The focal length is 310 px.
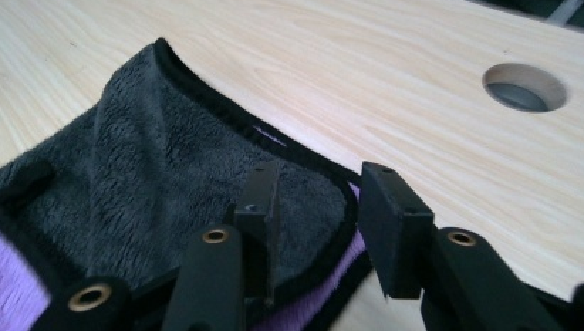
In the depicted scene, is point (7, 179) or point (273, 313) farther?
point (7, 179)

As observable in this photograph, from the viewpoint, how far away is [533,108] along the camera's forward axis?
0.648 ft

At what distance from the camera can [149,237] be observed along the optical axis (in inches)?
6.01

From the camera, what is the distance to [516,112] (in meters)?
0.194

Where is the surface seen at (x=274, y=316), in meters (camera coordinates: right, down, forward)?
(-0.006, 0.057, 0.117)

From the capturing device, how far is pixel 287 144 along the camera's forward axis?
0.184m

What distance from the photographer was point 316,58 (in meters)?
0.240

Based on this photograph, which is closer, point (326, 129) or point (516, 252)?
point (516, 252)

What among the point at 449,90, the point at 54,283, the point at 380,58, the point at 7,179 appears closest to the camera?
the point at 54,283

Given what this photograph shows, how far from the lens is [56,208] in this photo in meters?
0.165

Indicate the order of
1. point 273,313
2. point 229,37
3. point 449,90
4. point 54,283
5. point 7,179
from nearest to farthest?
point 273,313
point 54,283
point 7,179
point 449,90
point 229,37

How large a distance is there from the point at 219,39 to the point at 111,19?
126 mm

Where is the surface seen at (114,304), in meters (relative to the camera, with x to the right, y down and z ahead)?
(-0.031, 0.024, 0.053)

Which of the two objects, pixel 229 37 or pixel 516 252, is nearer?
pixel 516 252

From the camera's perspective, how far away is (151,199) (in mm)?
164

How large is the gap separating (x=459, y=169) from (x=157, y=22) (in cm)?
28.8

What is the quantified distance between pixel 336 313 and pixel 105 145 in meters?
0.158

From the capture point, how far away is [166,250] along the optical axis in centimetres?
14.5

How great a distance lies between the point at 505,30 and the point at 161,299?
0.298 meters

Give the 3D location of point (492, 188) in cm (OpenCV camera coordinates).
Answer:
(10.7, 1.2, 16.5)

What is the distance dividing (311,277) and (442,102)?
0.144 metres

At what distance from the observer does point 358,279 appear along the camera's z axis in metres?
0.142

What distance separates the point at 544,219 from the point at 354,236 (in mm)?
96
